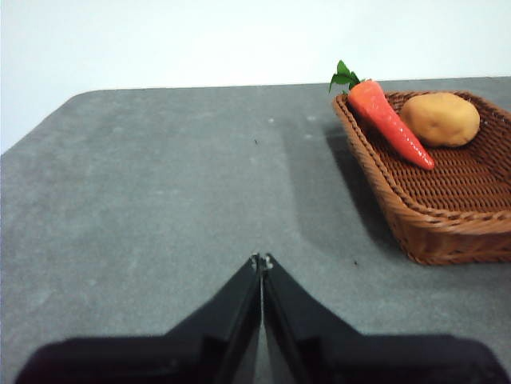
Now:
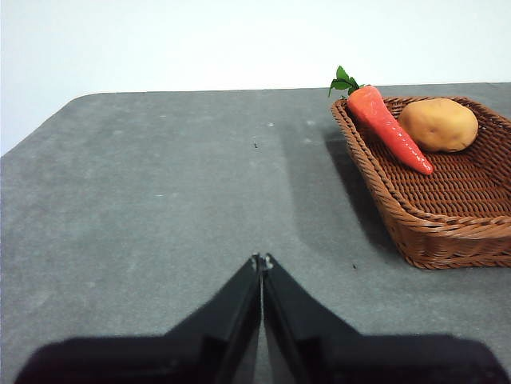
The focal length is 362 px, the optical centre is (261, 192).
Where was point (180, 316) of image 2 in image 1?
[182, 313]
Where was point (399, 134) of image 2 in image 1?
[400, 129]
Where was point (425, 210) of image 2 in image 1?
[427, 206]
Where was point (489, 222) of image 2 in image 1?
[491, 217]
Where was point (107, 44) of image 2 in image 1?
[106, 40]
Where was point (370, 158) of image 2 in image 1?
[371, 154]
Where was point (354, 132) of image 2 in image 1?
[355, 127]
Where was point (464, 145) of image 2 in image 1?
[466, 139]
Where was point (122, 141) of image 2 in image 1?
[122, 138]
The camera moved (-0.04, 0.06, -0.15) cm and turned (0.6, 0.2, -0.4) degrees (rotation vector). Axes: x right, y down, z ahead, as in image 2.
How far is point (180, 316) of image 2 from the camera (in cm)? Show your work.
Match in image 1: (182, 313)
Lens distortion: small
Without the rotation = (182, 313) rotated by (-0.6, -0.2, 0.4) degrees = (180, 317)
Shift in y = 317 - 316 = 1 px, too small to triangulate
Depth by eye ≈ 26.3 cm
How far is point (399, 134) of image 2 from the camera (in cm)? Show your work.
Match in image 1: (400, 129)
Lens distortion: small
Without the rotation = (400, 129) rotated by (-0.6, -0.2, 0.4) degrees = (399, 134)
Shift in x = 399 - 399 = 0 px, too small to triangulate
Depth by eye ≈ 41.7 cm
